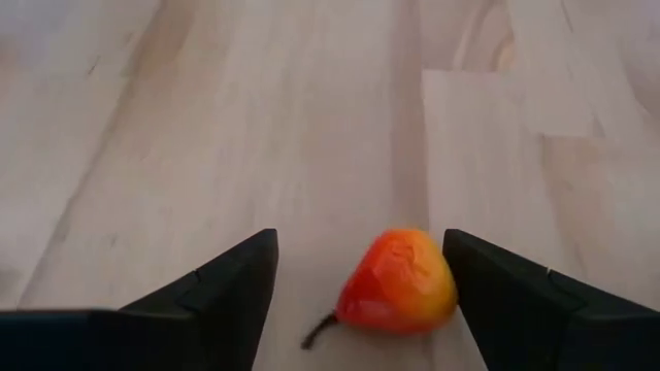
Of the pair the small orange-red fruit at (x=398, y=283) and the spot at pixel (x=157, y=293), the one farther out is the small orange-red fruit at (x=398, y=283).
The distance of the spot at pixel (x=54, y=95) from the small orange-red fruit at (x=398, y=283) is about 7.0 in.
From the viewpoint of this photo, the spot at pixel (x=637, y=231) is 4.7 in away.
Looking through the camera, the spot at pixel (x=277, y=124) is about 5.7 in away.
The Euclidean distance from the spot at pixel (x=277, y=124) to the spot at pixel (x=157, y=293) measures 3.7 in.
